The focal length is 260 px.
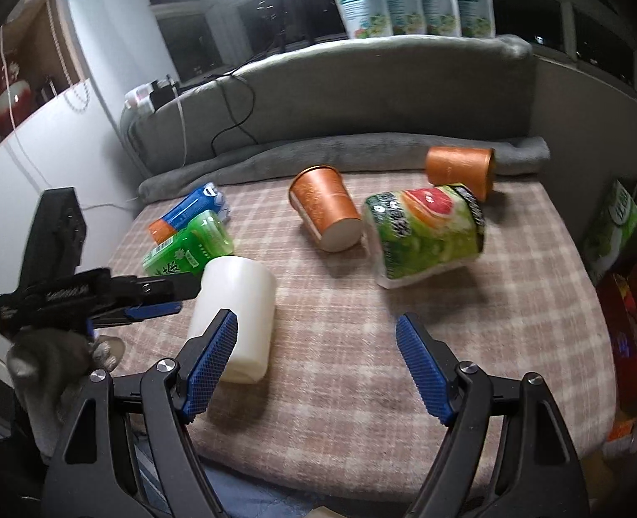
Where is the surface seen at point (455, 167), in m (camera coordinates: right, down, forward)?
(0.159, -0.103, 0.253)

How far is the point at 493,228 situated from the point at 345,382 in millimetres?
227

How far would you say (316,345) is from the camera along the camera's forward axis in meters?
0.21

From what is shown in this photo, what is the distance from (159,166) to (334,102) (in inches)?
17.31

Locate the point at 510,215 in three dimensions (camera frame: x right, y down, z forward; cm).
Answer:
(23.4, -5.0, 24.4)

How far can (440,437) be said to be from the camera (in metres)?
0.14

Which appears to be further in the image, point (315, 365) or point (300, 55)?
point (300, 55)

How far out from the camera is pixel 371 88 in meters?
0.30

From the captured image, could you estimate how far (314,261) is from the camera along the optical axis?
0.920 ft

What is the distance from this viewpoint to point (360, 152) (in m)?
0.35

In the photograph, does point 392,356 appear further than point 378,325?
No

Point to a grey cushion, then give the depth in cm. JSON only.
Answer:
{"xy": [355, 97], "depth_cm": 31.9}

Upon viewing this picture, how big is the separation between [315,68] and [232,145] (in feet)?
0.71

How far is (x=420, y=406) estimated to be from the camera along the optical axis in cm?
15.9

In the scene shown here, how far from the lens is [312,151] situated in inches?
14.54

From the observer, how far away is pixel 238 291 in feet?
0.64

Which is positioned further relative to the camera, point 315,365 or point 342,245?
point 342,245

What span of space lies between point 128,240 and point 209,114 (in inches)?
12.14
